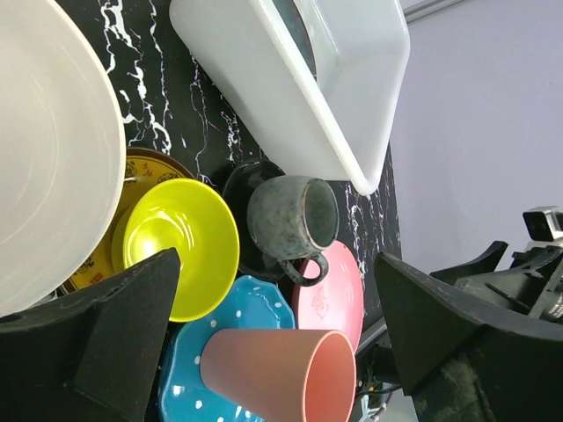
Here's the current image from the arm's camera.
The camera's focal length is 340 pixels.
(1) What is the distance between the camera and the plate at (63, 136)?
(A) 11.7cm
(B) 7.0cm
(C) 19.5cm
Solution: C
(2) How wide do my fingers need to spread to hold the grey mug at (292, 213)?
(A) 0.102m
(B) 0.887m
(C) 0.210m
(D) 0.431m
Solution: A
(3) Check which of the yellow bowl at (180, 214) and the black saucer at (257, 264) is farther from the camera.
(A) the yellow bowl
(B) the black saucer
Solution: B
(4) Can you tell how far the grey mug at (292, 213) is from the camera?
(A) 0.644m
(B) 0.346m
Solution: B
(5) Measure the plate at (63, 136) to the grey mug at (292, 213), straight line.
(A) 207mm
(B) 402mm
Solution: A
